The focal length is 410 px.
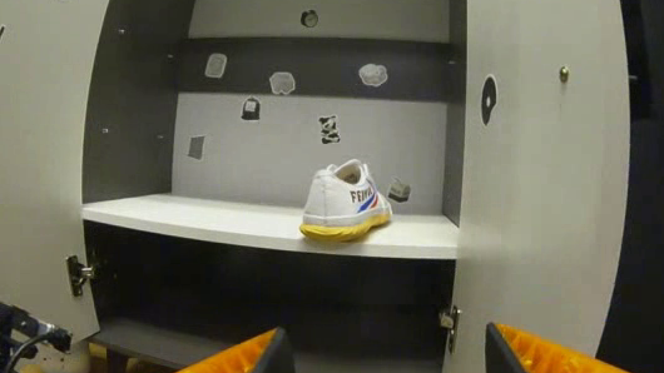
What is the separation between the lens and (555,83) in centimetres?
18.5

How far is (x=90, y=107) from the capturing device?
0.463 meters

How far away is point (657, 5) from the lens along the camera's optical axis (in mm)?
673

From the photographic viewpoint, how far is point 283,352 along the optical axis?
0.481 feet

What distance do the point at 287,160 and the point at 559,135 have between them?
56.7 cm

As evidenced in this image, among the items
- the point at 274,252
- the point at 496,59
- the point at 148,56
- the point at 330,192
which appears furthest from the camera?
the point at 274,252

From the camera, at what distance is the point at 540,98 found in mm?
206

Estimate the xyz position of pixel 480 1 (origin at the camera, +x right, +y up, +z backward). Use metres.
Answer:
(0.141, 0.201, -0.328)

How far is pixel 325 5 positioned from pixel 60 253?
64.4cm

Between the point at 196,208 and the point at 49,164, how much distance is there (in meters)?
0.245

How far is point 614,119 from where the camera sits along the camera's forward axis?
13.5 centimetres

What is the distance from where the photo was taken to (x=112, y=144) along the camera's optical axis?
0.531 meters

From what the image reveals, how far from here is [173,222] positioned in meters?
0.459

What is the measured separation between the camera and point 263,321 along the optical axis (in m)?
0.594

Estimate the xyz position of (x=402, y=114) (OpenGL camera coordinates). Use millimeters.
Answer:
(124, 143, -683)

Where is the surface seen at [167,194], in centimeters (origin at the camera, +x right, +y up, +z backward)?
(-31.0, -2.4, -70.7)

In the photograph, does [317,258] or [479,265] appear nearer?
[479,265]

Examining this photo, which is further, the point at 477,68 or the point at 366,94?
the point at 366,94

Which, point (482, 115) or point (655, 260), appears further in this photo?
point (655, 260)

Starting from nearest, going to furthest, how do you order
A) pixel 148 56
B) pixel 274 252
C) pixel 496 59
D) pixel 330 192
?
pixel 496 59
pixel 330 192
pixel 148 56
pixel 274 252

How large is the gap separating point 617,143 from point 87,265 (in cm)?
58.2

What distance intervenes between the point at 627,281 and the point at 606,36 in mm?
946

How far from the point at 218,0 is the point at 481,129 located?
63.2 cm
